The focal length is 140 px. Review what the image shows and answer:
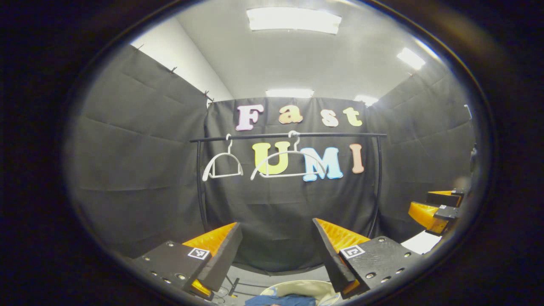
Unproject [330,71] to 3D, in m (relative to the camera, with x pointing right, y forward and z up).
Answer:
(1.116, 1.953, 1.810)

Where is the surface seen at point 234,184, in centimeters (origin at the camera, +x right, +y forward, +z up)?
(-30.2, 103.5, -27.1)

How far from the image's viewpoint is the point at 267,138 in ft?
4.006

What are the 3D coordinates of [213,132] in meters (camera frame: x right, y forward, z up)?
(-0.601, 1.274, 0.260)

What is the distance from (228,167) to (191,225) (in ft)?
2.243

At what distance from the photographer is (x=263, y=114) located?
1.331 meters

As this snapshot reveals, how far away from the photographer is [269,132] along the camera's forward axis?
1.258 m

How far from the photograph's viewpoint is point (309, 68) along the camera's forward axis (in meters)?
2.007

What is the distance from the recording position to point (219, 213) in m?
0.960

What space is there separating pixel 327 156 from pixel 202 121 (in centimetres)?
130.0

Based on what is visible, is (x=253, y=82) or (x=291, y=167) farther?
(x=253, y=82)

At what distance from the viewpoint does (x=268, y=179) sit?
101.9cm

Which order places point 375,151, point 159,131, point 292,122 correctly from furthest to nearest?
point 292,122
point 375,151
point 159,131

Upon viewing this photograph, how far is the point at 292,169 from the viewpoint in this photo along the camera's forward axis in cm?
107.1

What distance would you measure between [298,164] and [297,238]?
2.195 feet

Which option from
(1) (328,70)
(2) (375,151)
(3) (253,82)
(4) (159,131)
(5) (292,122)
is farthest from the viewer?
(3) (253,82)

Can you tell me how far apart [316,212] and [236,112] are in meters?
1.321

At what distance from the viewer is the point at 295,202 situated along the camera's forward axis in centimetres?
92.3

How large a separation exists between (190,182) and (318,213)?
108.3 centimetres

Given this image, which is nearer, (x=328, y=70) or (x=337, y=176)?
(x=337, y=176)

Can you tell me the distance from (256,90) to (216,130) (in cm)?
205.0

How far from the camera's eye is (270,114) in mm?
1323

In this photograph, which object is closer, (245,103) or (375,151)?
(375,151)
